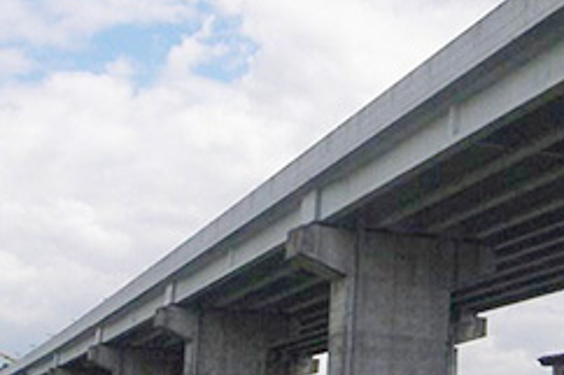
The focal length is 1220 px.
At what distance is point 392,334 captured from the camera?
39.9 metres

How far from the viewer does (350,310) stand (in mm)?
39467

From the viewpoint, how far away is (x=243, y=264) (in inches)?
1913

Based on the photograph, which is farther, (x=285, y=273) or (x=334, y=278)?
(x=285, y=273)

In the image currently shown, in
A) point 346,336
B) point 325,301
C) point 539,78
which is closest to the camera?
point 539,78

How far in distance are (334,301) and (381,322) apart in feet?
6.22

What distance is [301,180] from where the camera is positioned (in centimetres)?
4034

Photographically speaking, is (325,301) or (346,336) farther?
(325,301)

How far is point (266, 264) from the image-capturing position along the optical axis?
162 feet

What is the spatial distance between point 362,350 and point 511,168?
8.94m

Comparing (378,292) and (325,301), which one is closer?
(378,292)

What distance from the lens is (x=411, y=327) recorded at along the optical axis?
40.2m

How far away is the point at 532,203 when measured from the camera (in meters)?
37.6

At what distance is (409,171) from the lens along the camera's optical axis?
3342 centimetres

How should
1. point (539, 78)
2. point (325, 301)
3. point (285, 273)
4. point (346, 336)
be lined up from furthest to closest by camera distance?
point (325, 301), point (285, 273), point (346, 336), point (539, 78)

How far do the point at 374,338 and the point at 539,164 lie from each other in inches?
375

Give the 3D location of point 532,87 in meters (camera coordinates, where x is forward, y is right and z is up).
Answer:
(26.35, 5.45, 2.18)

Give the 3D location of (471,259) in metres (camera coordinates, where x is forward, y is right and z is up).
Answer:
(42.15, 6.60, -2.51)

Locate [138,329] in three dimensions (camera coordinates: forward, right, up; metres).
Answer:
(67.17, -7.78, -7.76)

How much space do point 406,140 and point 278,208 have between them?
11171 mm

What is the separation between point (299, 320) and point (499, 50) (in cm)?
4070

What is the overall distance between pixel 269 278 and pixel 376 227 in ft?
40.7

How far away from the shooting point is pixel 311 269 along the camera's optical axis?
40358mm
